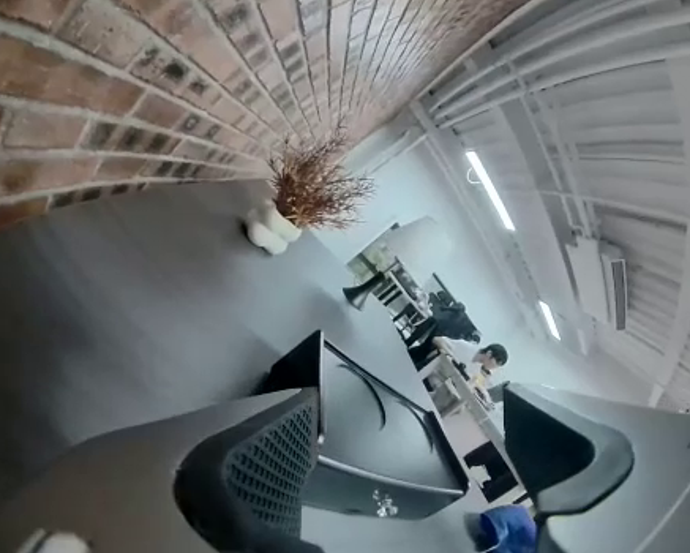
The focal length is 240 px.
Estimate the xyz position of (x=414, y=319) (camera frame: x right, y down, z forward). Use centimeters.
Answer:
(109.2, 71.2, 369.4)

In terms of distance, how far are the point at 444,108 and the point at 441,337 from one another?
2.608 metres

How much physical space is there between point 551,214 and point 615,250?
2.723ft

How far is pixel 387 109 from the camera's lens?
79.71 inches

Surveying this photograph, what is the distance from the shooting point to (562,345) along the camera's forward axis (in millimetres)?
3266

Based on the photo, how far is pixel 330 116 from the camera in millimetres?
1086

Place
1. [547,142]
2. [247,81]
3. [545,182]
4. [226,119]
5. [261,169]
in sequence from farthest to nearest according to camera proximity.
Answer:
1. [545,182]
2. [547,142]
3. [261,169]
4. [226,119]
5. [247,81]

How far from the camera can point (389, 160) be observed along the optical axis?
3.251 metres

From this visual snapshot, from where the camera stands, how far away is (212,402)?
0.653ft

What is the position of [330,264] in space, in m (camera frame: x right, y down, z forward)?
(-0.053, -0.044, 0.900)

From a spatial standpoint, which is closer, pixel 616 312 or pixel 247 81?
pixel 247 81

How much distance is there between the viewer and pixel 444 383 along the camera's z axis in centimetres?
177.4

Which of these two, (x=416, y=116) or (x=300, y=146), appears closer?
(x=300, y=146)

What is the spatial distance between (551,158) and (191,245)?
2622 mm

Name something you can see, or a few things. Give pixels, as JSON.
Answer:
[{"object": "tray", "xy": [371, 451]}, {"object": "blue cloth", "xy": [506, 541]}]

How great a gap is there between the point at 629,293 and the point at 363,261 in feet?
13.564

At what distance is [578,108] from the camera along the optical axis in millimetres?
1093

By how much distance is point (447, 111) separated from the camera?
7.429 ft
